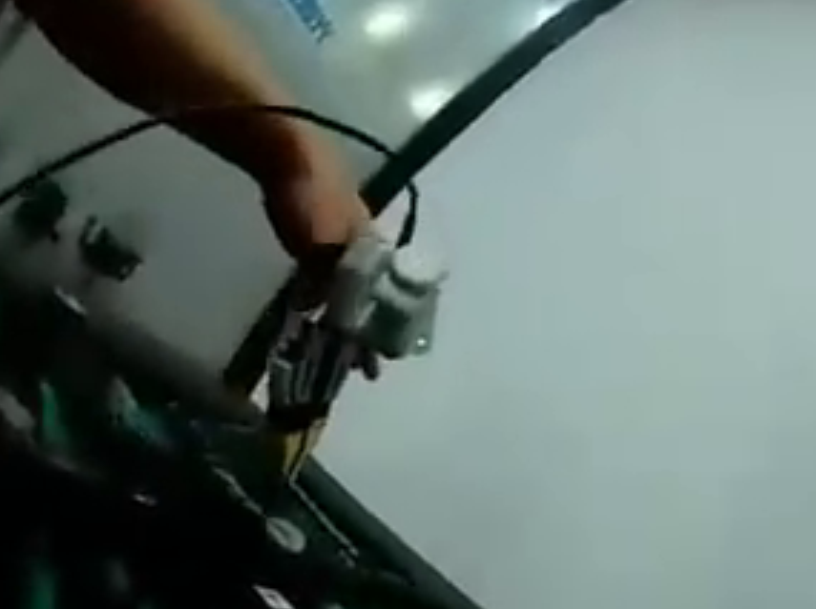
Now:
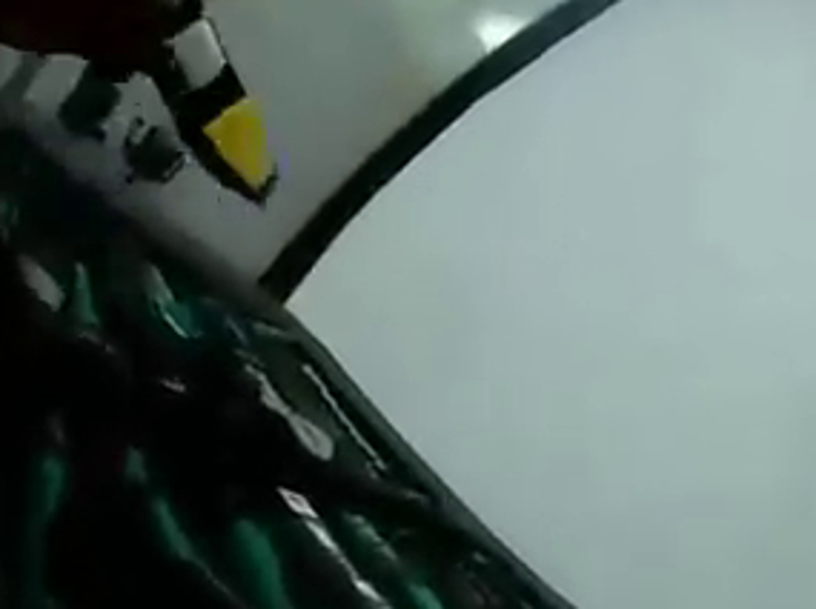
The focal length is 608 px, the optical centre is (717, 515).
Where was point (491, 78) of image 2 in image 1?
[427, 149]
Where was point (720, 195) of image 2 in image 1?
[660, 243]
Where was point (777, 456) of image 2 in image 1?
[745, 494]
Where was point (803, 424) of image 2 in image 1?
[767, 460]
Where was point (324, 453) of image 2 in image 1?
[296, 545]
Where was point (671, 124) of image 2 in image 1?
[606, 177]
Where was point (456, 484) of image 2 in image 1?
[436, 559]
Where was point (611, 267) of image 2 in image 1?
[562, 327]
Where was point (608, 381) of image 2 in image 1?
[572, 441]
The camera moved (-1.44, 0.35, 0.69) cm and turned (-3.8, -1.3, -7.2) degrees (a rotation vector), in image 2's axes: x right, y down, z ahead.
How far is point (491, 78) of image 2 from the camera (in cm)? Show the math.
In image 1: (427, 149)
Lens distortion: too large to triangulate
Depth ≈ 86.0 cm
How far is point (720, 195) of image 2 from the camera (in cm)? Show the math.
In image 1: (660, 243)
Lens distortion: too large to triangulate
Depth ≈ 75.9 cm
